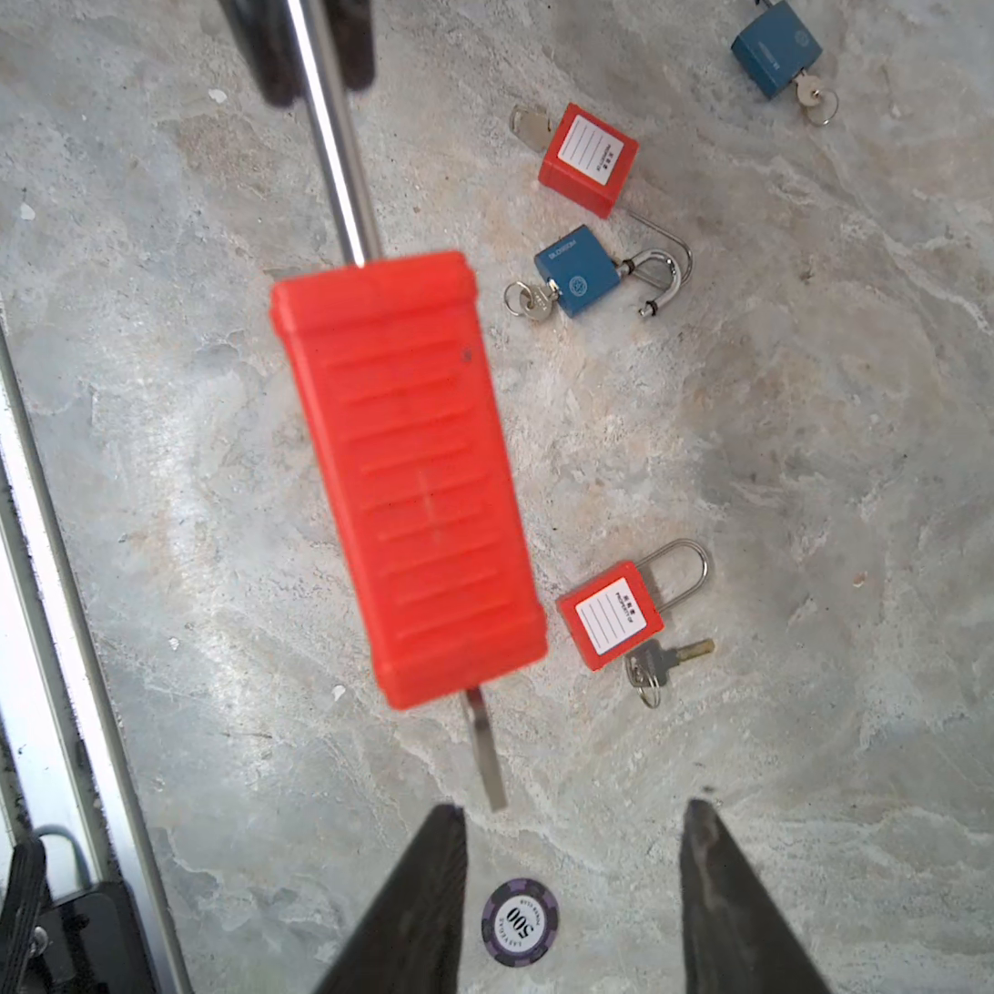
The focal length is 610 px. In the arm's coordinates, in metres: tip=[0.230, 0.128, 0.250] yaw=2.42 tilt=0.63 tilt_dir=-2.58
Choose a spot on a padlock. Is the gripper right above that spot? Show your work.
Padlock: pixel (409, 478)
Going straight down, the gripper lands at: (460, 653)
Error right in the picture ≈ -0.022 m
Error up in the picture ≈ 0.047 m
Picture right, in the arm's axes = (cos(yaw), sin(yaw)) = (cos(2.42), sin(2.42)) = (-0.751, 0.661)
Picture up, in the arm's axes = (-sin(yaw), cos(yaw)) = (-0.661, -0.751)
Move = error right × picture right + error up × picture up = -0.022 × (-0.751, 0.661) + 0.047 × (-0.661, -0.751) = (-0.015, -0.050) m
New position = tip + move = (0.230, 0.128) + (-0.015, -0.050) = (0.215, 0.078) m
Distance to move = √((-0.015)² + (-0.050)²) = 0.052 m
Lined up (within 0.02 m)? 0.052 ≥ 0.02, so no
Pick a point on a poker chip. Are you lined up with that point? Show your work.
Poker chip: pixel (518, 922)
Going straight down, the gripper lands at: (460, 653)
Error right in the picture ≈ 0.032 m
Error up in the picture ≈ -0.130 m
Picture right, in the arm's axes = (cos(yaw), sin(yaw)) = (cos(2.42), sin(2.42)) = (-0.751, 0.661)
Picture up, in the arm's axes = (-sin(yaw), cos(yaw)) = (-0.661, -0.751)
Move = error right × picture right + error up × picture up = 0.032 × (-0.751, 0.661) + (-0.130) × (-0.661, -0.751) = (0.062, 0.119) m
New position = tip + move = (0.230, 0.128) + (0.062, 0.119) = (0.292, 0.247) m
Distance to move = √(0.062² + 0.119²) = 0.134 m
Lined up (within 0.02 m)? 0.134 ≥ 0.02, so no
